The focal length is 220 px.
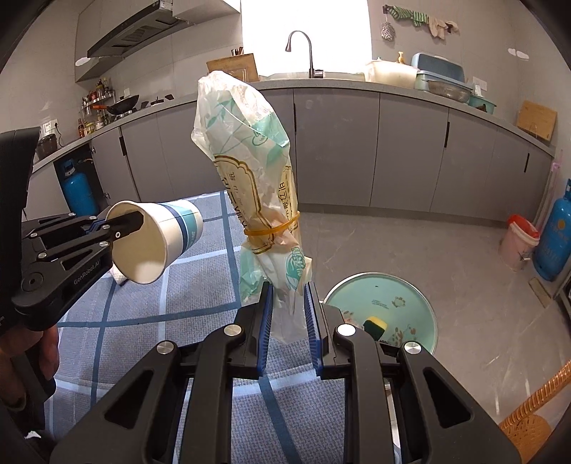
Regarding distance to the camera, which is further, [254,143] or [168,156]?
[168,156]

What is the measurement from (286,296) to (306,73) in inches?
64.68

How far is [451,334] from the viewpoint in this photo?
609 millimetres

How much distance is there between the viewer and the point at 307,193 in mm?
1241

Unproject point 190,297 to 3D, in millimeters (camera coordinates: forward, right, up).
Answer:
(256, -123, -81)

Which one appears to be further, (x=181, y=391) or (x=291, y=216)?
(x=291, y=216)

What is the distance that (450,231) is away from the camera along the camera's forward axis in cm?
110.6

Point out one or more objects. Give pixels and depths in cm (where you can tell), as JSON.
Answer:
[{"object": "blue gas cylinder", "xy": [554, 243]}, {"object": "pink bucket", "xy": [517, 238]}, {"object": "plastic bag wrapper", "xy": [253, 171], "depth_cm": 9.1}, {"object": "wicker basket", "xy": [527, 424]}, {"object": "round teal bin", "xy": [381, 313], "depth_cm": 43.5}]

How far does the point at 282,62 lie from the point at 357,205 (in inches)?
45.36

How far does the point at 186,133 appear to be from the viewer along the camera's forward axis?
43.50 inches

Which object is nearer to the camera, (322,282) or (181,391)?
(181,391)

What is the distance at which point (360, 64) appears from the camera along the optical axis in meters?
1.146

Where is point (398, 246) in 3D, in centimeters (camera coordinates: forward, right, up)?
(104.5, 58.8, -6.2)

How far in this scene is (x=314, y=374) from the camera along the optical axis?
0.562 ft

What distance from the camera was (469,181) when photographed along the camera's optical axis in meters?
0.962

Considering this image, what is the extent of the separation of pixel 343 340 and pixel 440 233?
137.5 cm

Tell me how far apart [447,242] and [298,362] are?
125.8 centimetres

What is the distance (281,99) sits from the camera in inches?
36.89
